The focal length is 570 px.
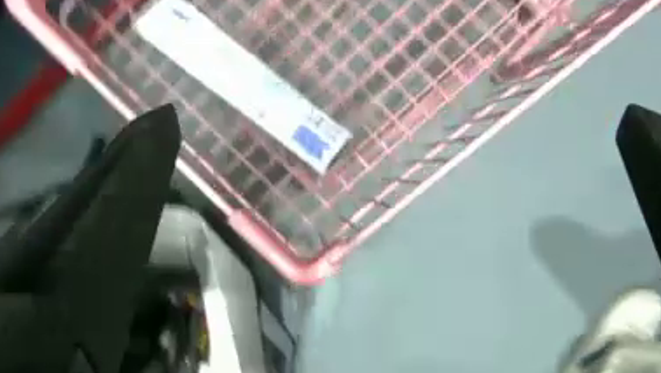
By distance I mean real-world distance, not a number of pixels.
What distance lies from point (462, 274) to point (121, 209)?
1.104m

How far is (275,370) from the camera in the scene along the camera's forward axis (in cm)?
105.6

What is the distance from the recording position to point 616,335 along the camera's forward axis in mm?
1127

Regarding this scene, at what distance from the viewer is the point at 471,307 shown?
3.821ft

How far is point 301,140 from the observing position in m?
0.485

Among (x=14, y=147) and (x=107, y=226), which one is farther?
(x=14, y=147)

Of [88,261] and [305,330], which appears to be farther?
[305,330]

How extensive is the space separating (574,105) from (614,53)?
0.130m

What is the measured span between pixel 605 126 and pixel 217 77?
2.984 feet

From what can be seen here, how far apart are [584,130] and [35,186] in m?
1.100

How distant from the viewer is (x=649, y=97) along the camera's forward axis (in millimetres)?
1113

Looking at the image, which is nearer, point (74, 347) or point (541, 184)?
point (74, 347)

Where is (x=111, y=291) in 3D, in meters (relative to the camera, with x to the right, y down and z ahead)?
(-0.036, 0.017, 0.097)

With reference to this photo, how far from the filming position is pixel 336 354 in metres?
1.162

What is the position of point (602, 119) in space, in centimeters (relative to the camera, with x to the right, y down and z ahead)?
(54.1, -13.3, 112.5)

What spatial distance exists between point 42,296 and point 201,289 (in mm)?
891

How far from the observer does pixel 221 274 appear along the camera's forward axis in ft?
3.060

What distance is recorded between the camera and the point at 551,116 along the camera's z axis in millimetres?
1120

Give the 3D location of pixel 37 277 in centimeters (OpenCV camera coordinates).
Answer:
(-4.1, 1.2, 8.2)

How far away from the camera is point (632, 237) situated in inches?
45.67

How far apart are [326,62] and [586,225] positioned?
24.33 inches
